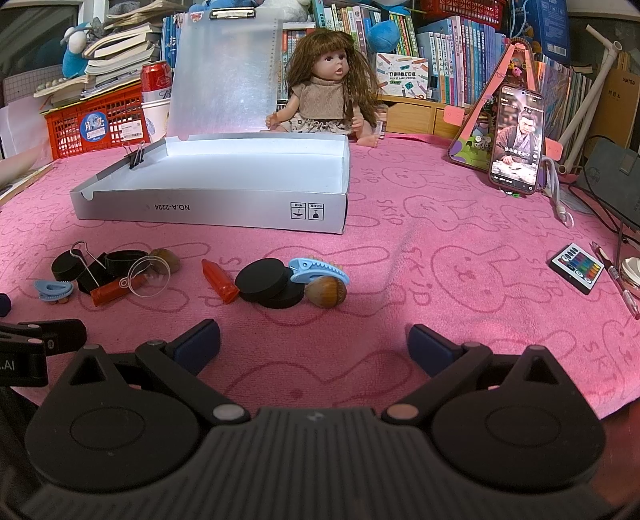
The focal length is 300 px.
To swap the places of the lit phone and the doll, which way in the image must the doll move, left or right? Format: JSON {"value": "right"}
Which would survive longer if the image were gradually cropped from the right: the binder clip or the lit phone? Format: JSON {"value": "the binder clip"}
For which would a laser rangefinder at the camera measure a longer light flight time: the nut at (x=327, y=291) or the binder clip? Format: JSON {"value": "the binder clip"}
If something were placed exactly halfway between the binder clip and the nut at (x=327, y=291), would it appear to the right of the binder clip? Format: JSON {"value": "yes"}
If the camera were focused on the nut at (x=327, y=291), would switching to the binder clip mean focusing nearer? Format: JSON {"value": "no"}
